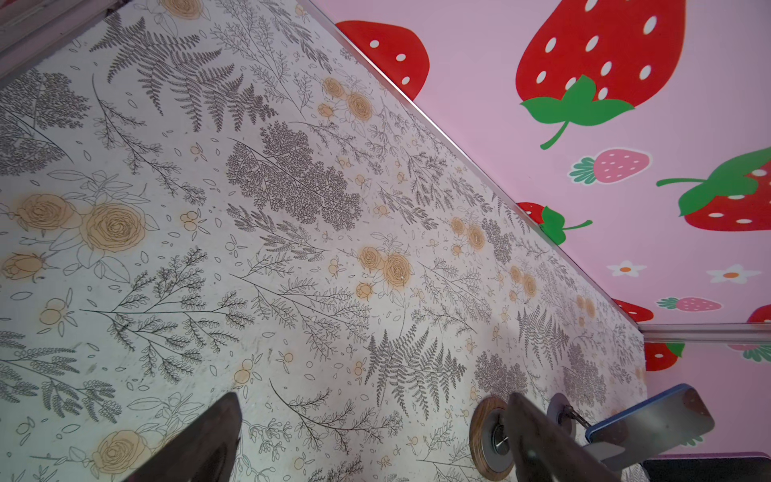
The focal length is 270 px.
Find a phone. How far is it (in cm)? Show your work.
Pixel: (670, 419)
Endpoints: (638, 404), (661, 452)
Size in the image = √((661 - 638)² + (452 - 404)²) = 53 px
Physical size ≈ 7.4 cm
Distance from the camera = focal length · physical size / size in the image = 270 · 7.4 / 53 = 37.7 cm
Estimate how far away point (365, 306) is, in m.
0.321
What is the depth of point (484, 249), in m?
0.452
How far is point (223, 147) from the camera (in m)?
0.279
